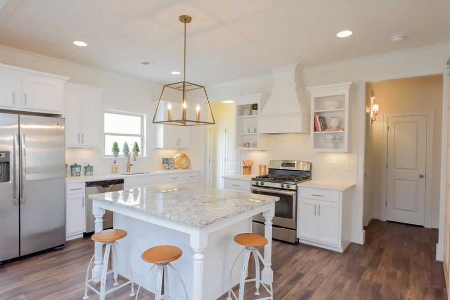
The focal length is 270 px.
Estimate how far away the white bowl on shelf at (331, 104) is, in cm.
408.2
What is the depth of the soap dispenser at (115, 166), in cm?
497.3
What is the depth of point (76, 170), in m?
4.363
